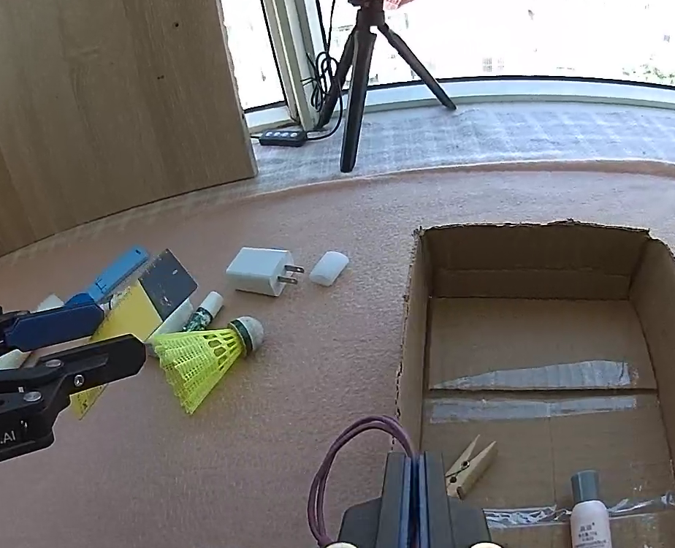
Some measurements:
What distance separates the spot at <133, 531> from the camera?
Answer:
The z-distance from the camera to the spot at <133, 531> is 24.6 cm.
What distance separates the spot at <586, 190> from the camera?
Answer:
The z-distance from the camera to the spot at <586, 190> is 39.3 cm.
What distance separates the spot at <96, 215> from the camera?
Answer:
The z-distance from the camera to the spot at <96, 215> is 57.3 cm.
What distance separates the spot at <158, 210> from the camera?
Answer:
The z-distance from the camera to the spot at <158, 210> is 53.9 cm.
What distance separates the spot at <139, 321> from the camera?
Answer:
The z-distance from the camera to the spot at <139, 321> is 20.1 cm.
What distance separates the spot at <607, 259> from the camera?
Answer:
The z-distance from the camera to the spot at <607, 259> is 27.0 cm.
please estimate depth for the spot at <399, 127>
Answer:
Seen from the camera, the spot at <399, 127> lies at a depth of 55.7 cm.
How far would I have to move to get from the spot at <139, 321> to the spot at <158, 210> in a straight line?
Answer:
The distance from the spot at <139, 321> to the spot at <158, 210> is 37.8 cm.
